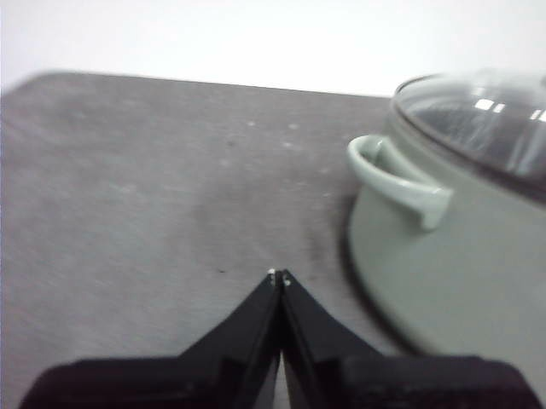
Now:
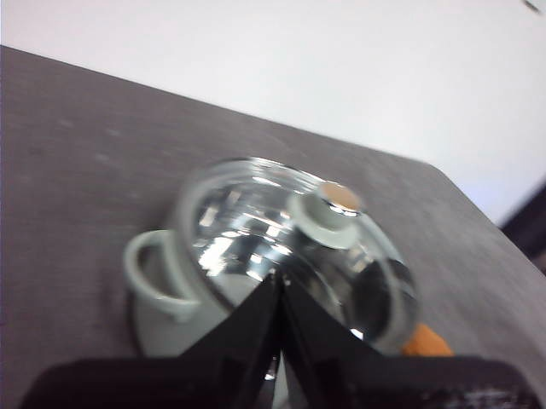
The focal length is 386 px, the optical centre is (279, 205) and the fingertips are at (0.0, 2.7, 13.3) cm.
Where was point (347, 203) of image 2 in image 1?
out of view
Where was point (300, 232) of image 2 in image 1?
out of view
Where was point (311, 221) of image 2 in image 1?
out of view
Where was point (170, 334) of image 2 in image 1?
[410, 252]
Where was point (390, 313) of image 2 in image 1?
out of view
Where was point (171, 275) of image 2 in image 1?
[404, 167]
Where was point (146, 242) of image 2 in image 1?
[365, 145]
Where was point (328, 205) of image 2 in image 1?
out of view
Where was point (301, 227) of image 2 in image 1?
out of view
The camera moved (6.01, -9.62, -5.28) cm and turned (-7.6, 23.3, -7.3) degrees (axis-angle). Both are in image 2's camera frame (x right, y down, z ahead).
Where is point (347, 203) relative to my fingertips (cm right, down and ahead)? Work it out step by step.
Same point in image 1: out of view, so can't triangulate
Depth ≈ 31.9 cm
Right of the camera = (x − centre x) × depth / focal length = (347 − 279) × 31.9 / 386 = 5.6 cm
Down from the camera = (y − centre y) × depth / focal length = (203 − 205) × 31.9 / 386 = -0.2 cm
From the fingertips = (right, down, depth) − fingertips = (5.6, -0.2, 31.9) − (0.0, 2.7, 13.3) = (5.6, -2.9, 18.6) cm
Between the fingers? no
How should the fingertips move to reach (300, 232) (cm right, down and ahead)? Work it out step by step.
Same point in image 1: out of view, so can't triangulate
Depth ≈ 32.0 cm
Right of the camera = (x − centre x) × depth / focal length = (300 − 279) × 32.0 / 386 = 1.7 cm
Down from the camera = (y − centre y) × depth / focal length = (232 − 205) × 32.0 / 386 = 2.2 cm
From the fingertips = (right, down, depth) − fingertips = (1.7, 2.2, 32.0) − (0.0, 2.7, 13.3) = (1.7, -0.5, 18.7) cm
Between the fingers? no
